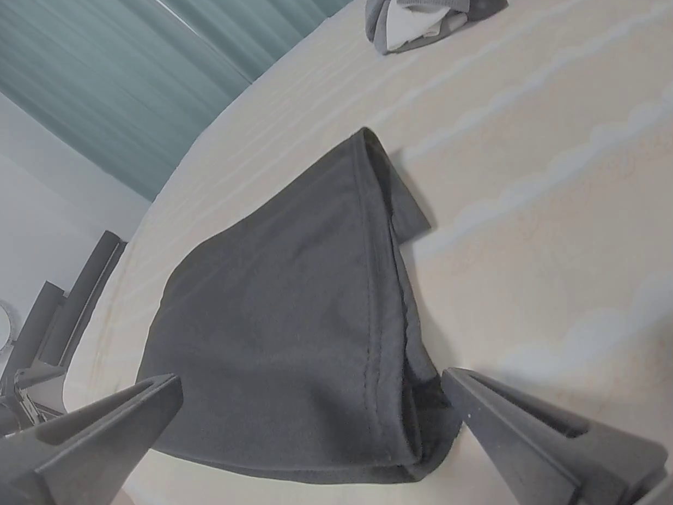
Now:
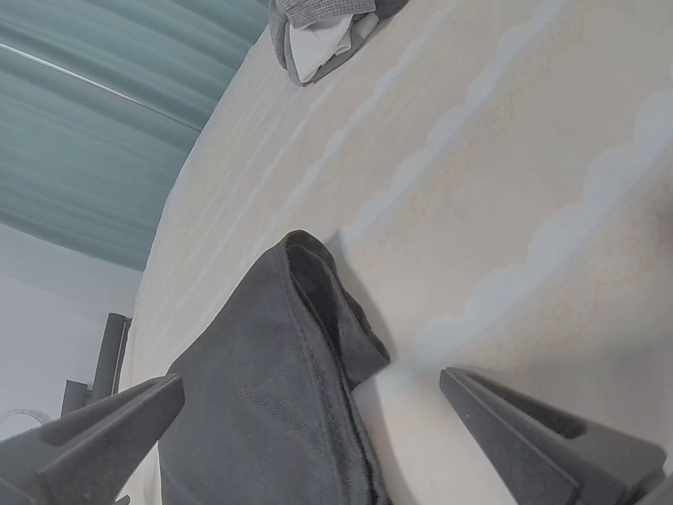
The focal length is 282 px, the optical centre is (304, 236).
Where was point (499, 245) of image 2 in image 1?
[528, 162]
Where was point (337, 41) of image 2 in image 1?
[429, 25]
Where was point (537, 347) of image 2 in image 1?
[548, 217]
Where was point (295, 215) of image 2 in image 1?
hidden
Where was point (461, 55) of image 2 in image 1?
[525, 57]
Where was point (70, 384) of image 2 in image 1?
[47, 285]
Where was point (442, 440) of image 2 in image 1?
[472, 280]
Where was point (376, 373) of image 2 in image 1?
[420, 239]
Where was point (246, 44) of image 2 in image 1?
[321, 14]
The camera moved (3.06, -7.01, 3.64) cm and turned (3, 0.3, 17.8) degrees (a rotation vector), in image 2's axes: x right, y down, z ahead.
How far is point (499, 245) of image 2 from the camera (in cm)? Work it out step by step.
In image 1: (528, 162)
Lens distortion: too large to triangulate
Depth by eye ≈ 8.9 cm
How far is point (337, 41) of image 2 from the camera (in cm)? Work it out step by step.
In image 1: (429, 25)
Lens distortion: too large to triangulate
Depth by eye ≈ 22.0 cm
